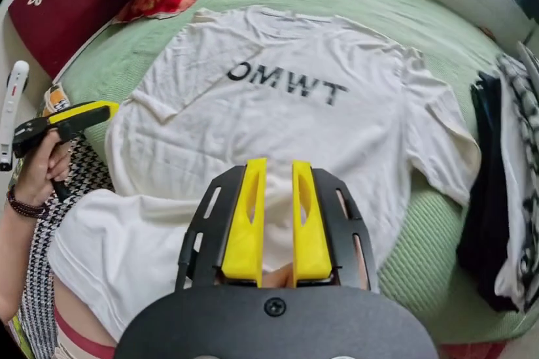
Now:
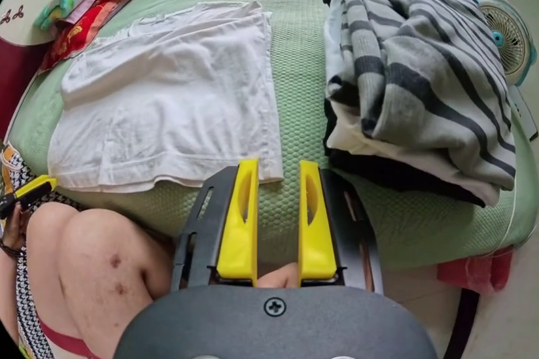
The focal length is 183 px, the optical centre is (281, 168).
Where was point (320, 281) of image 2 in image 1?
on the gripper
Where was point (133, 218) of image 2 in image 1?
hidden
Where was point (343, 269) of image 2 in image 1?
on the gripper
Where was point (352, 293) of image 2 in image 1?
on the gripper
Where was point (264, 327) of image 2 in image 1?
on the gripper
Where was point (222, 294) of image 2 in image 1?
on the gripper
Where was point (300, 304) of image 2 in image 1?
on the gripper
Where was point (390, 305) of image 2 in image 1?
on the gripper
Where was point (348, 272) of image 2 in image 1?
on the gripper
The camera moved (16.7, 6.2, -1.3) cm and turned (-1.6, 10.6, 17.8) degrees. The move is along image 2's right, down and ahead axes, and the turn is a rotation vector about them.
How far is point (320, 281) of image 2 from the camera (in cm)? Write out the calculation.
In image 1: it moves with the camera, so can't triangulate
Estimated depth ≈ 6.0 cm
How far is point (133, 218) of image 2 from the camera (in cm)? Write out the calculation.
In image 1: hidden, so can't triangulate
Estimated depth ≈ 23.8 cm
